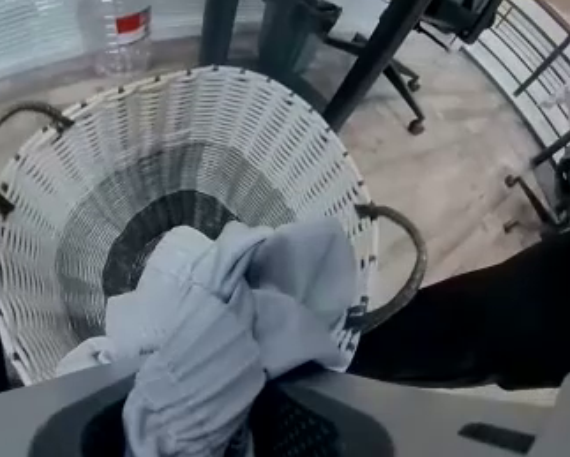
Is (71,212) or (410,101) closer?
(71,212)

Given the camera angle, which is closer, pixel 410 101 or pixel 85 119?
pixel 85 119

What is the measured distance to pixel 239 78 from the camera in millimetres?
335

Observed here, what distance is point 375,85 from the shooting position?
4.075ft

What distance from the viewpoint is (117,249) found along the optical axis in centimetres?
41.8

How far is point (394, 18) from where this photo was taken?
52.5 centimetres

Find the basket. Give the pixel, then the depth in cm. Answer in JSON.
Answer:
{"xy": [170, 110], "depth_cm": 32.4}

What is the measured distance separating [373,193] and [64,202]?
36.08 inches

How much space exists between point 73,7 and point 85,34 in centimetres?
14.6

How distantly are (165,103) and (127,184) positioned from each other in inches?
6.23

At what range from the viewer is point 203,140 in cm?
42.1

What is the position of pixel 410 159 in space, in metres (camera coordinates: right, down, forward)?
(0.531, -0.278, 1.111)

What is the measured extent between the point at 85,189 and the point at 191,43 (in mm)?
992

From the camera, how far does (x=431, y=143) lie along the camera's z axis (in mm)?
1229

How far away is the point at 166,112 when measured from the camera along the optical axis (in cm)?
32.2

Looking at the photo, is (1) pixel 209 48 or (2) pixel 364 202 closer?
(2) pixel 364 202

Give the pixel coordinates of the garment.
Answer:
[230, 304]

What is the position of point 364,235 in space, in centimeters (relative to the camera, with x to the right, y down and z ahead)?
(8.5, 0.8, 29.3)

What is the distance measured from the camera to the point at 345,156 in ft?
1.043
